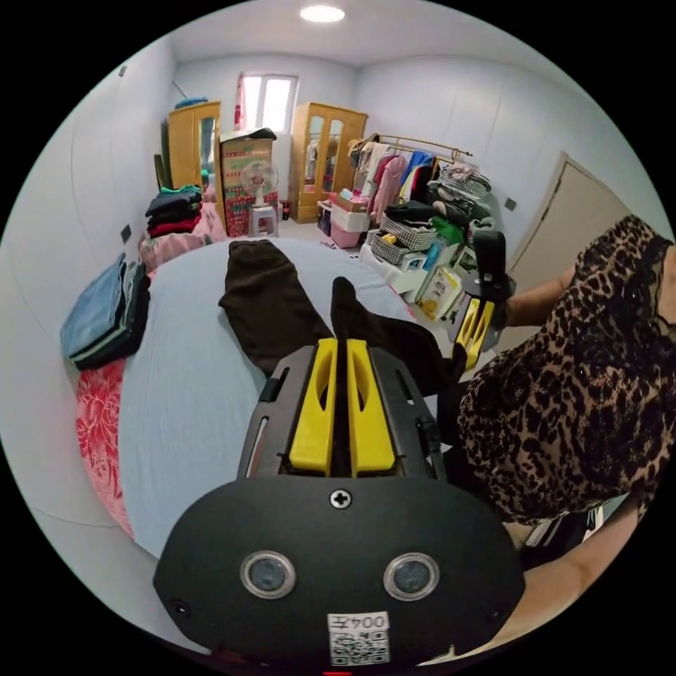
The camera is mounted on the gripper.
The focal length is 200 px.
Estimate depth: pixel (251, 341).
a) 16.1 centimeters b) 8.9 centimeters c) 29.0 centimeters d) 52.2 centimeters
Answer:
d
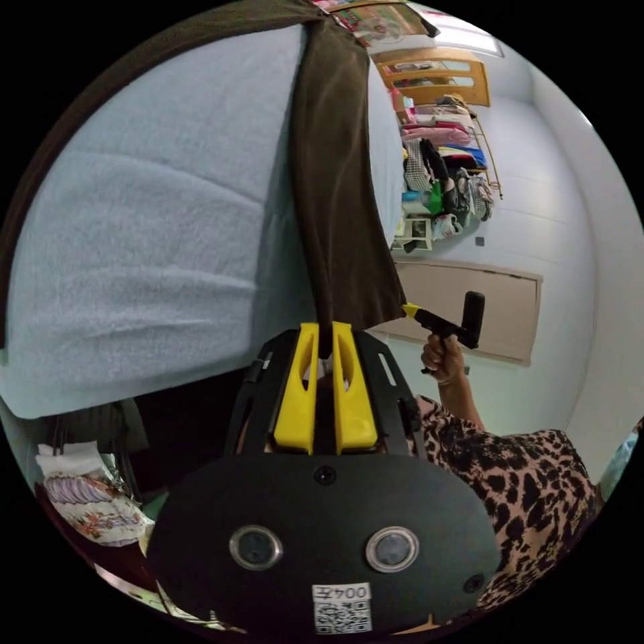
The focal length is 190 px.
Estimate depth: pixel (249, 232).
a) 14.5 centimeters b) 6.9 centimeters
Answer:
a
